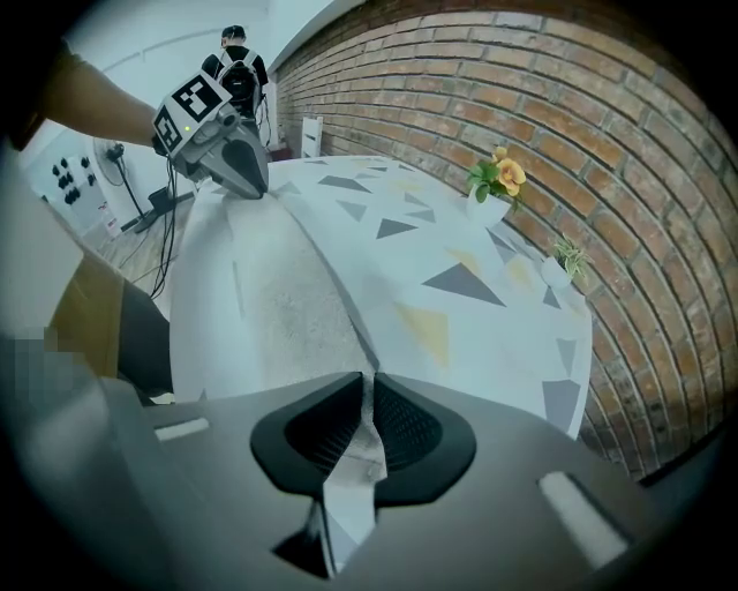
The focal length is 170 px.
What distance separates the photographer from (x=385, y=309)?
6.17 inches

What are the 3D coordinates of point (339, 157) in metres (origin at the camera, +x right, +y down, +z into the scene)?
(-0.100, -0.418, 0.474)

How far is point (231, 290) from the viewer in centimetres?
14.3

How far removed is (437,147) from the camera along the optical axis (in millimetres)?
399

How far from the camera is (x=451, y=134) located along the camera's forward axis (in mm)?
349

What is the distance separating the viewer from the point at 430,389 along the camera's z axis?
0.268 ft

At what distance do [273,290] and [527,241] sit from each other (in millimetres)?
497

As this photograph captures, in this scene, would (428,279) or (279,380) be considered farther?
(428,279)

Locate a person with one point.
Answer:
(236, 59)

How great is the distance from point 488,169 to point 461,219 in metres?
0.11

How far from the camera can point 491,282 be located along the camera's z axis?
0.21 metres

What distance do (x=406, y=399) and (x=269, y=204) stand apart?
271mm

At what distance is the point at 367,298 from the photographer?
162mm

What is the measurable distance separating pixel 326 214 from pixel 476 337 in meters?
0.25

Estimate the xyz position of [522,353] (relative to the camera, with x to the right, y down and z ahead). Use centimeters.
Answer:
(16.3, 7.0, 14.4)

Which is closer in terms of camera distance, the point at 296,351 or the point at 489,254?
the point at 296,351

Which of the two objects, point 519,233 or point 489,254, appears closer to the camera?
point 489,254

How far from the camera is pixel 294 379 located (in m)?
0.12
